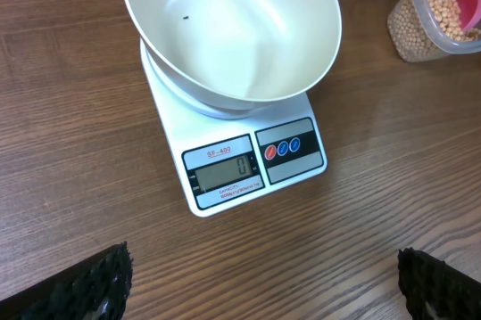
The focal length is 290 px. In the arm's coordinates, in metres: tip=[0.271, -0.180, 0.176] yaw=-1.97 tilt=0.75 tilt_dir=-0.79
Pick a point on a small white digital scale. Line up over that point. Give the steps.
Small white digital scale: at (246, 154)
Going straight down, the gripper lands at: (202, 238)
Offset right in the picture ~ 0.034 m
Offset up in the picture ~ 0.078 m
Picture right, in the arm's axes = (cos(yaw), sin(yaw)) = (cos(-1.97), sin(-1.97)) = (-0.389, -0.921)
Picture up, in the arm's axes = (-sin(yaw), cos(yaw)) = (0.921, -0.389)
Move = offset right * picture right + offset up * picture up = 0.034 * (-0.389, -0.921) + 0.078 * (0.921, -0.389) = (0.059, -0.062) m
New position = tip + move = (0.271, -0.180) + (0.059, -0.062) = (0.330, -0.242) m
Length of the move = sqrt(0.059**2 + (-0.062)**2) = 0.086 m
Lined up to begin with (within 0.02 m)? 0.086 >= 0.02, so no
